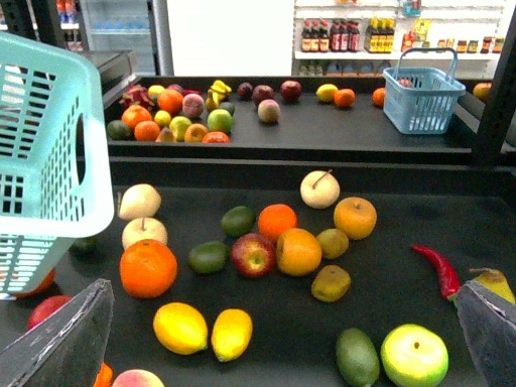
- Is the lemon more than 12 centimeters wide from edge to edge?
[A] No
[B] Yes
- [A]
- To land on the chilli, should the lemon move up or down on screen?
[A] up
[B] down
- [A]
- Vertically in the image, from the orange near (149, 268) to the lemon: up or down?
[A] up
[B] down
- [B]
